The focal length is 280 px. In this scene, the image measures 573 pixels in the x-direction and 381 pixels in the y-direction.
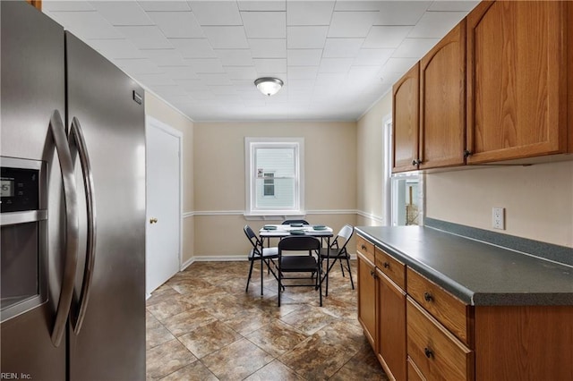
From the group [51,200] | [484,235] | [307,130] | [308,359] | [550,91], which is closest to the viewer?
[51,200]

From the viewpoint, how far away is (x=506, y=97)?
1.14m

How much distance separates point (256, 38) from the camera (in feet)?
6.90

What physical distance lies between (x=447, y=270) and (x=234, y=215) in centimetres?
392

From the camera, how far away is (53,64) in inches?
31.9

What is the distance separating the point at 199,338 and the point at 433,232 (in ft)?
6.78

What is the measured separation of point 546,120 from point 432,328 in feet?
2.95

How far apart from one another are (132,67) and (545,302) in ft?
10.7

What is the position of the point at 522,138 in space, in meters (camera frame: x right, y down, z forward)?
(0.92, -0.20, 1.07)

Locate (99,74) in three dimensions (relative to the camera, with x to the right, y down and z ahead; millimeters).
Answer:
(-682, -424, 1008)

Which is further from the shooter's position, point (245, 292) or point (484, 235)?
point (245, 292)

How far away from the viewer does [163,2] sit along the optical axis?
5.54ft

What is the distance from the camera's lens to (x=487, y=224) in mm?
1653

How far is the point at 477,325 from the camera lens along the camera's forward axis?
931 millimetres

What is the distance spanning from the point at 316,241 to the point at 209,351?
1422mm

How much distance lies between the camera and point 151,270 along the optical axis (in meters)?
3.33

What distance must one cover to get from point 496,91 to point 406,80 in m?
0.90

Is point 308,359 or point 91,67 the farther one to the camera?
point 308,359

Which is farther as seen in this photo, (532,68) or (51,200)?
(532,68)

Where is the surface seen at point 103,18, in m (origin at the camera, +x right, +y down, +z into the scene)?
(-1.22, -1.15, 1.84)

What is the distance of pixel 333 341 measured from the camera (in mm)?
2260

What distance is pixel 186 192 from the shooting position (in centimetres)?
438

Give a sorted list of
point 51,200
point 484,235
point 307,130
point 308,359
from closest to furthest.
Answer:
point 51,200 → point 484,235 → point 308,359 → point 307,130
